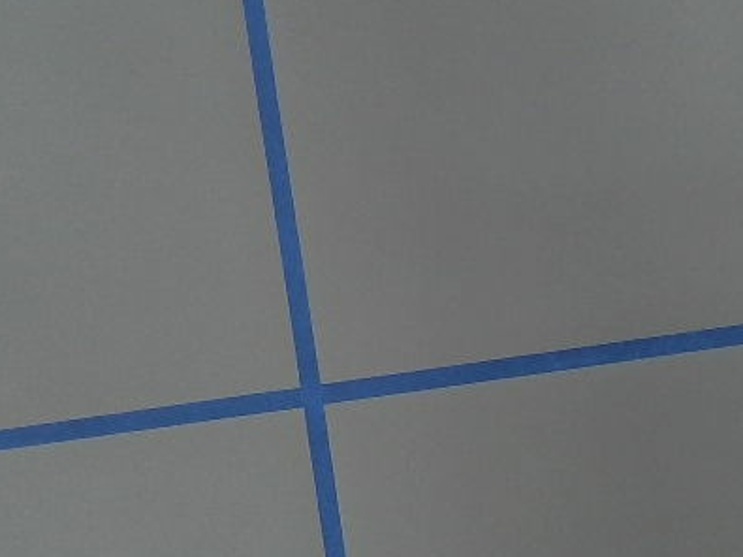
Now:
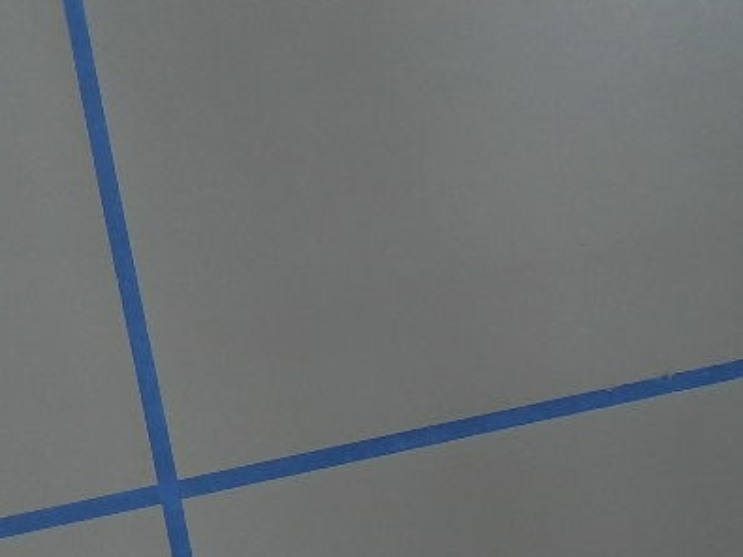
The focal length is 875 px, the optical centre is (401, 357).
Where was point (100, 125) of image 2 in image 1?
[257, 0]
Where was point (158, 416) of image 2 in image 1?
[304, 317]
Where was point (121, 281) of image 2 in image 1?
[272, 171]
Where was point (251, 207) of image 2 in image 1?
[412, 98]
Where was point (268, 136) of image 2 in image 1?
[435, 19]
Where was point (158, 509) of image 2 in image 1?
[300, 412]
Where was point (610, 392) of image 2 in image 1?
out of view
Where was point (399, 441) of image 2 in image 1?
[555, 360]
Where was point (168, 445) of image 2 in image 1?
[312, 347]
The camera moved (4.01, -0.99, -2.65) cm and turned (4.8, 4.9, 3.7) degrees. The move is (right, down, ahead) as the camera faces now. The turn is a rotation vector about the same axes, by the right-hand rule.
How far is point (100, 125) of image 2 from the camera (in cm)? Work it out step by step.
Same point in image 1: (257, 0)
Lens distortion: small
With the camera's turn undone = (257, 0) rotated by (-4.8, -4.9, -3.7) degrees = (164, 89)
Parallax in x = 164 − 100 = 64 px
Pixels from centre = 164 − 401 = -237 px
Depth = (focal length × move right − pixels from centre × move ahead) ÷ parallax = (875 × 4.01 − (-237) × (-2.65)) ÷ 64 = (3508.75 − 628.05) ÷ 64 = 2880.7 ÷ 64 = 45.0 cm
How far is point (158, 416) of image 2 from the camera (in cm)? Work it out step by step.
Same point in image 1: (304, 317)
Lens distortion: small
With the camera's turn undone = (304, 317) rotated by (-4.8, -4.9, -3.7) degrees = (227, 399)
Parallax in x = 227 − 158 = 69 px
Pixels from centre = 227 − 401 = -174 px
Depth = (focal length × move right − pixels from centre × move ahead) ÷ parallax = (875 × 4.01 − (-174) × (-2.65)) ÷ 69 = (3508.75 − 461.1) ÷ 69 = 3047.65 ÷ 69 = 44.2 cm
